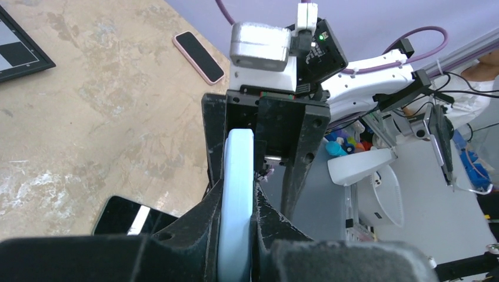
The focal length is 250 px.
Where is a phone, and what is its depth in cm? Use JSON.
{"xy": [186, 42], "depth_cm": 65.1}
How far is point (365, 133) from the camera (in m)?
1.348
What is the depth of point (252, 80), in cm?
21.4
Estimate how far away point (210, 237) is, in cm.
7.0
